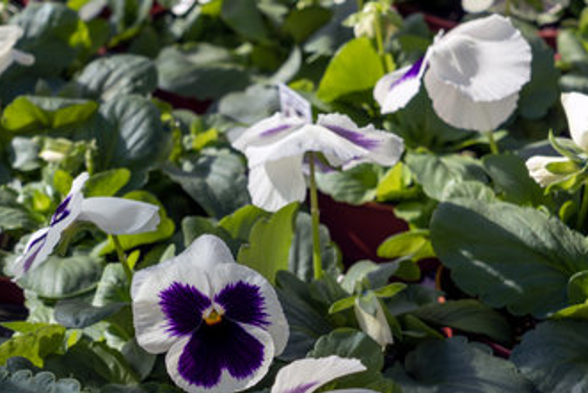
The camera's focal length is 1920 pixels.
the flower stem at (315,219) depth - 79.3 cm
